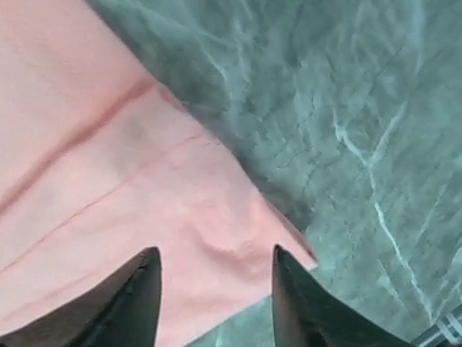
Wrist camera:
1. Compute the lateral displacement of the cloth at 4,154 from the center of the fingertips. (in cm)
About 6.8 cm left, I think.
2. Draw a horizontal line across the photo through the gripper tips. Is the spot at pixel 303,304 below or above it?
The spot at pixel 303,304 appears below the gripper tips in the photo.
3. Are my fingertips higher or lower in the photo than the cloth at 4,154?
In the photo, the fingertips appear lower than the cloth at 4,154.
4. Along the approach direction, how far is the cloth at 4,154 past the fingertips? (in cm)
The cloth at 4,154: 3.1 cm.
